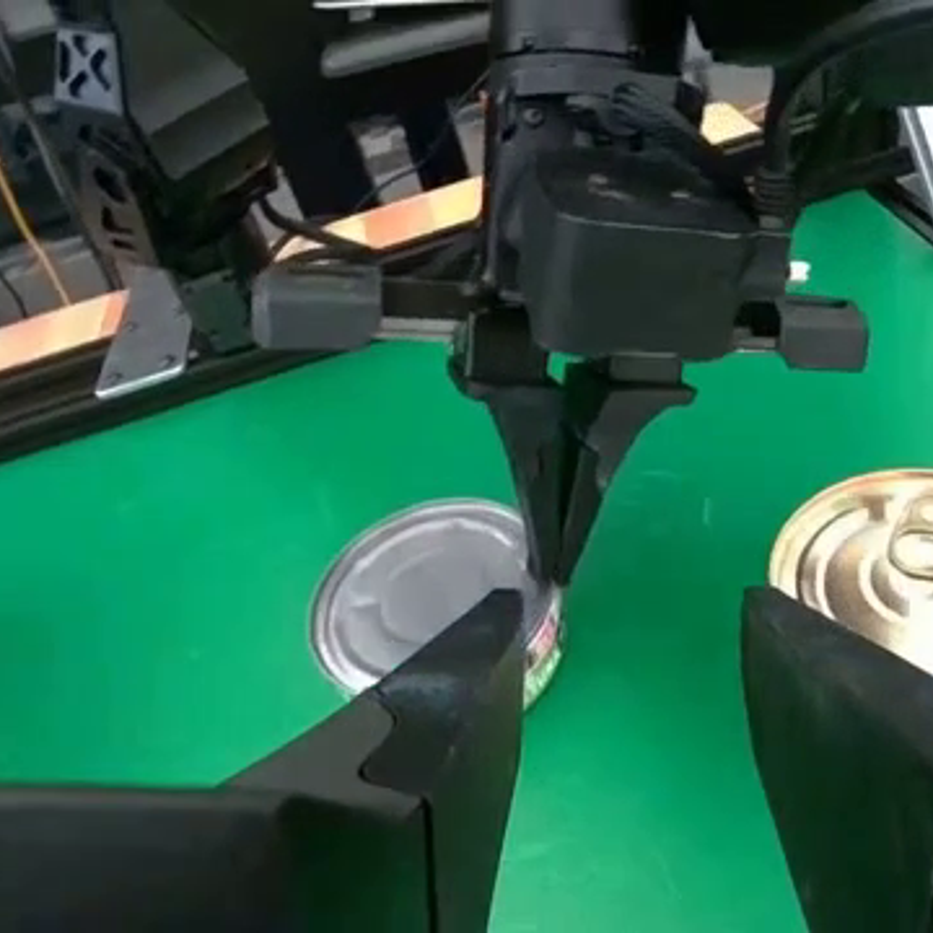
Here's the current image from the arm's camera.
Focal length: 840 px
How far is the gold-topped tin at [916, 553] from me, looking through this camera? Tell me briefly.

Depth: 24.1 cm.

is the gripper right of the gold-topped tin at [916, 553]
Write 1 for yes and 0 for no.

0

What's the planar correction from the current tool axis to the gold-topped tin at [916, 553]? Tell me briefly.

It's 9.1 cm right and 4.8 cm down.

